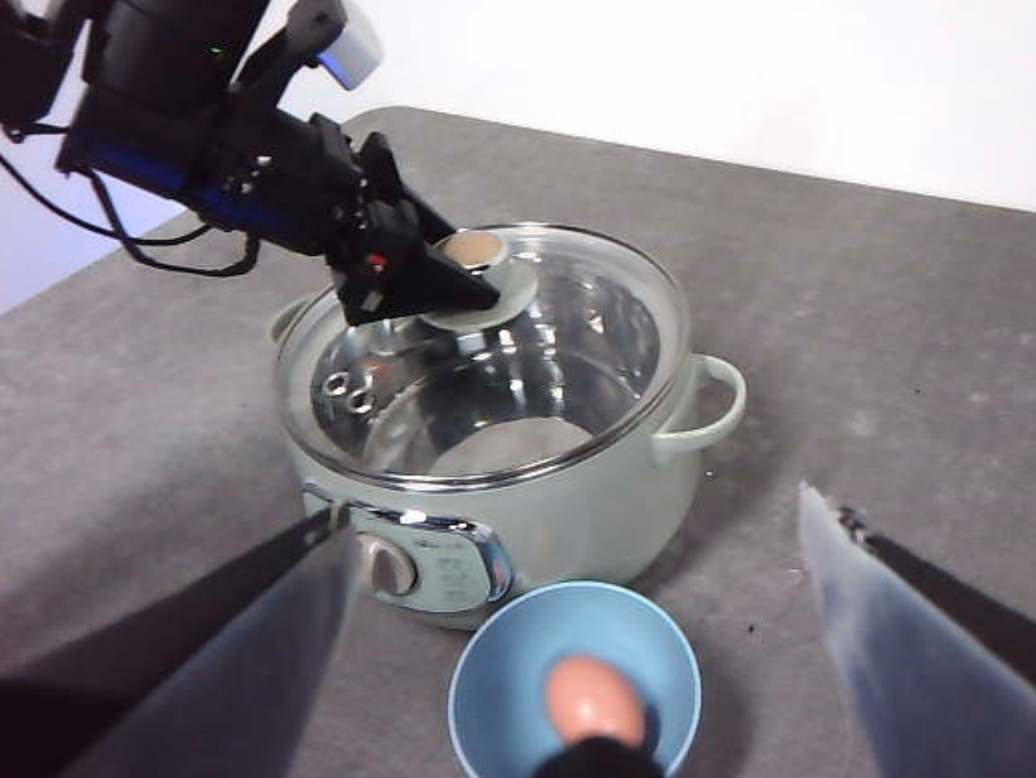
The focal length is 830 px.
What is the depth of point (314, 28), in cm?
34.5
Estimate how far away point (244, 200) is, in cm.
36.5
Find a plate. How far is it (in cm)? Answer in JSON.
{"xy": [489, 697], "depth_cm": 41.8}
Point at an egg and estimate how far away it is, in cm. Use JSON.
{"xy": [598, 697], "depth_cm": 40.6}
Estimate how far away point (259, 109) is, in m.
0.354
